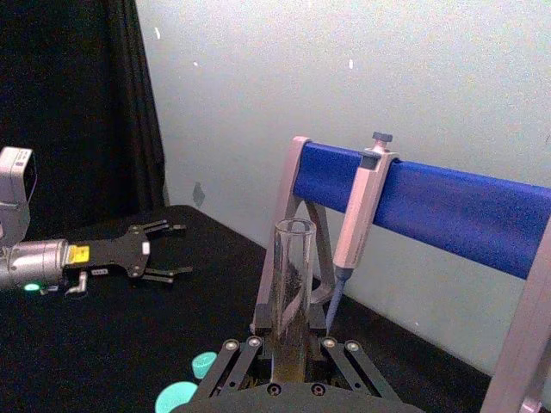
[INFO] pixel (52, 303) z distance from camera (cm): 53.9
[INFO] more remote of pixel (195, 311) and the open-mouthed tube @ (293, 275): pixel (195, 311)
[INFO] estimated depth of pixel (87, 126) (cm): 91.7
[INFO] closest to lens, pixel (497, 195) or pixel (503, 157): pixel (497, 195)
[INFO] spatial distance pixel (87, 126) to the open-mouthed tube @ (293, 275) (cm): 96.8
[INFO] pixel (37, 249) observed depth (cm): 39.1
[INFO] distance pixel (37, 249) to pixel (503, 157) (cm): 52.4
